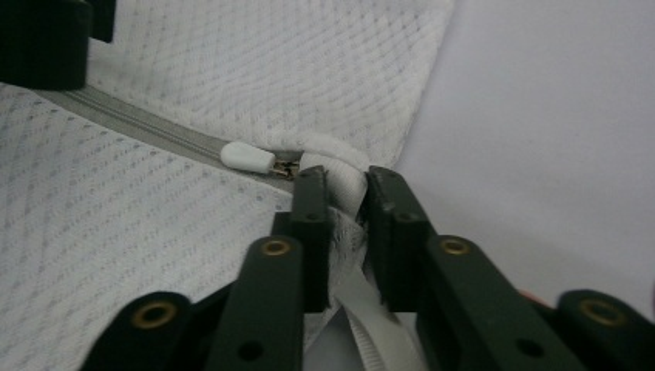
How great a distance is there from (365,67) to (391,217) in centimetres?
8.2

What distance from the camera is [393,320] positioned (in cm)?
8.2

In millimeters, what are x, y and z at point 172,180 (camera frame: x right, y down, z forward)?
(-49, -2, 106)

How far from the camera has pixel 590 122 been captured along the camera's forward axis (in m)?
0.128

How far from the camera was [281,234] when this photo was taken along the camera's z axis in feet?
0.261

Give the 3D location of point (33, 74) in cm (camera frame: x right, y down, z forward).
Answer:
(-7.2, -2.7, 8.1)

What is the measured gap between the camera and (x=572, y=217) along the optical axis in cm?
11.0

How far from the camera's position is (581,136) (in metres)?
0.125

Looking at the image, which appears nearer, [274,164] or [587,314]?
[587,314]

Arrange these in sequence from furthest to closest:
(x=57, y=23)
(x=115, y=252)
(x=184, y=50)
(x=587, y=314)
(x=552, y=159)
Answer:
(x=184, y=50)
(x=552, y=159)
(x=115, y=252)
(x=57, y=23)
(x=587, y=314)

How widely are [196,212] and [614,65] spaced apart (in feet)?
0.583

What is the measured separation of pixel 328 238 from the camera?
75 mm

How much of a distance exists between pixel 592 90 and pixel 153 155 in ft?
0.560

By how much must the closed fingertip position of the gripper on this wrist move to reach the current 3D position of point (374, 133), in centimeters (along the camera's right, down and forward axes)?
(0.7, -2.4, 0.2)

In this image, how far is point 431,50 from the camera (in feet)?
0.484

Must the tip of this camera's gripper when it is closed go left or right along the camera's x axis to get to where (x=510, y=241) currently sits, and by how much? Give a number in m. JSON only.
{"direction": "right", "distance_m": 0.050}

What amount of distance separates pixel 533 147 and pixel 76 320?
16.0 cm

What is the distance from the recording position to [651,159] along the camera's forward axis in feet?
0.392

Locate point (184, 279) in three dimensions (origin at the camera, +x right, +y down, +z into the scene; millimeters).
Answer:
(-42, 28, 98)

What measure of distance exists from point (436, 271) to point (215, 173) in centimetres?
7.3

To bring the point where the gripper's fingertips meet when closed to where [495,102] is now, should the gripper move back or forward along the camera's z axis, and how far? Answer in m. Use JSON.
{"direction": "forward", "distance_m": 0.023}

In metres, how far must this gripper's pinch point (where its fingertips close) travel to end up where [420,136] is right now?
0.038

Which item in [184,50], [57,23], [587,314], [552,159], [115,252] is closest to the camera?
[587,314]

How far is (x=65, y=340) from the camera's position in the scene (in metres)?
0.094

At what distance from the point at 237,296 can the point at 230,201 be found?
1.99 inches

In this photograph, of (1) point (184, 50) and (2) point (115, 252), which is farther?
(1) point (184, 50)

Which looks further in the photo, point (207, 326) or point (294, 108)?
point (294, 108)
